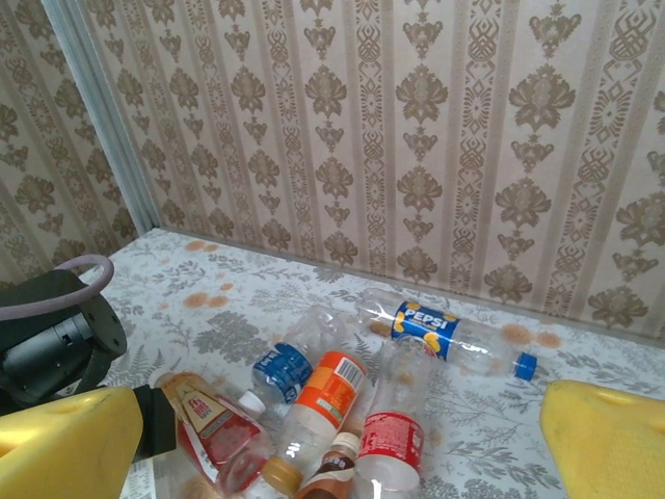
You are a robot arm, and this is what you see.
If this shot were printed on clear film and looked at from the back, would the blue-labelled bottle at (472, 345) appear on the right or left of the white cap at (250, 402)?
Answer:
Left.
If we keep only the pixel columns to the right of the blue-labelled bottle at (472, 345)'s center, is the white cap at (250, 402)'s center kept?
Answer:
No.
